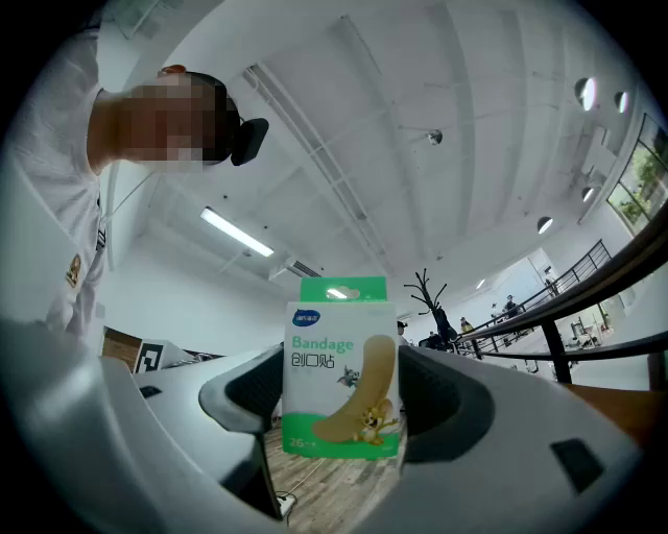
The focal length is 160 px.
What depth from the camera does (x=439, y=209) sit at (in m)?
3.338

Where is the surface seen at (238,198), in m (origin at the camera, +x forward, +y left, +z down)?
(2.397, 1.692, -1.273)

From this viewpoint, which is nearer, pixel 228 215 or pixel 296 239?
pixel 228 215

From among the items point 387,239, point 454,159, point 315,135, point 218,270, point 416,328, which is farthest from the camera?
point 416,328

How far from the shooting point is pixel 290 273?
10.612 feet

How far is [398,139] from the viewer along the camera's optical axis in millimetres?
2064

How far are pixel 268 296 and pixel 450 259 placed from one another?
5989 millimetres

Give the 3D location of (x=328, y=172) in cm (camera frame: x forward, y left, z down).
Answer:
(225.3, 10.1, -154.7)

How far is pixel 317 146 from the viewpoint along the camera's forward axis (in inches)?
79.09

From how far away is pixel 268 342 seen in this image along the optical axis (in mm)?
3547

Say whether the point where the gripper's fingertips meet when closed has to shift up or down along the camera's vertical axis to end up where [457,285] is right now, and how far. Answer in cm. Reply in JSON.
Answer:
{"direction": "down", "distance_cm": 51.8}

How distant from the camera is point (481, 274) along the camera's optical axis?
4.932 metres

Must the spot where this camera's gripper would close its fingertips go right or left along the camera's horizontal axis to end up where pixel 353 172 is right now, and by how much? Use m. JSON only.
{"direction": "right", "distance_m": 0.317}

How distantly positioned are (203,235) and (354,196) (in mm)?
3158

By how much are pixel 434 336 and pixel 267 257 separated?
140.10 inches

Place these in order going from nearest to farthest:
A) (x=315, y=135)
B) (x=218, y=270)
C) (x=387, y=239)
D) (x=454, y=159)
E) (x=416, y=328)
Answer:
(x=315, y=135) → (x=454, y=159) → (x=218, y=270) → (x=387, y=239) → (x=416, y=328)

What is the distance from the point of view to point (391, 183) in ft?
8.972

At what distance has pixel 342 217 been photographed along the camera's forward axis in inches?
119.90

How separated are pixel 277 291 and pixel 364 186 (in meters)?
3.582

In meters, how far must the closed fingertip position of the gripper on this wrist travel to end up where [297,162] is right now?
2.662

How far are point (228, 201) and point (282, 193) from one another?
1.003m

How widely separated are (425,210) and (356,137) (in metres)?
2.334

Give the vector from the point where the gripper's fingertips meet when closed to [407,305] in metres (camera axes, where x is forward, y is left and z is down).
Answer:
(5.569, -2.797, 1.260)

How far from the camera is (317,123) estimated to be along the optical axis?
1.793 meters

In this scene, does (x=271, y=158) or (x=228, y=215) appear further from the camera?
(x=228, y=215)

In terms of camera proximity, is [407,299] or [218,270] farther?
[407,299]

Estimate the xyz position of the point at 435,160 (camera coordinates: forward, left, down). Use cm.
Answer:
(235.3, -192.9, -211.8)
